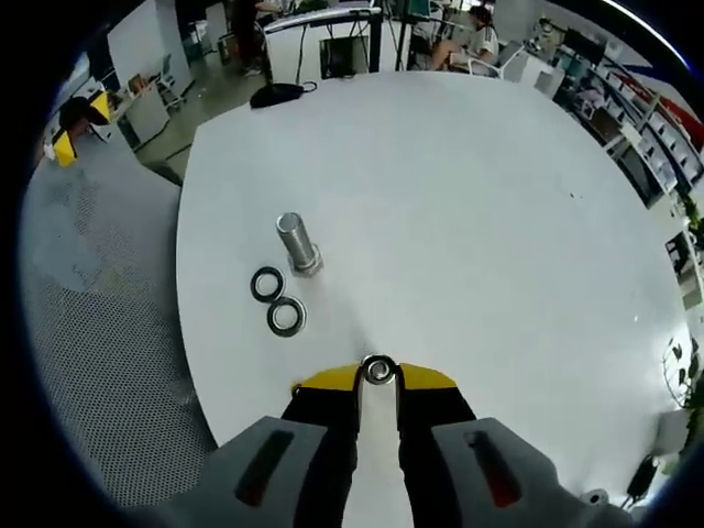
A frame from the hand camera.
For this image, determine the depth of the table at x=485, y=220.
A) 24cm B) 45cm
A) 24cm
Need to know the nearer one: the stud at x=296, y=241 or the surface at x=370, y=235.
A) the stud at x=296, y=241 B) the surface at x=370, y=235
A) the stud at x=296, y=241
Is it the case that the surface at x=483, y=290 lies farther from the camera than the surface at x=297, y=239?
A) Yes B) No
A) Yes
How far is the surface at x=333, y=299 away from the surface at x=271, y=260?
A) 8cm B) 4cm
A) 8cm
